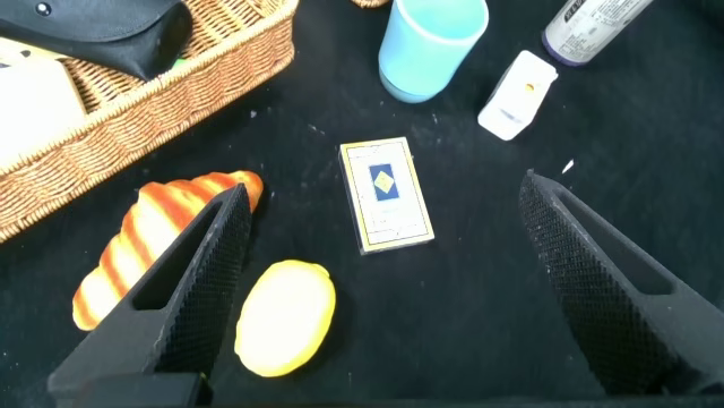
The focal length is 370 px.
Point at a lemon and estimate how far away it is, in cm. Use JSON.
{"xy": [283, 326], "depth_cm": 22.9}
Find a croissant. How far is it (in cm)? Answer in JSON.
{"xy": [160, 215], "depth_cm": 24.3}
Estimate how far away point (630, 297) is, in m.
0.074
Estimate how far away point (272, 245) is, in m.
0.298
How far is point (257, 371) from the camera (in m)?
0.230
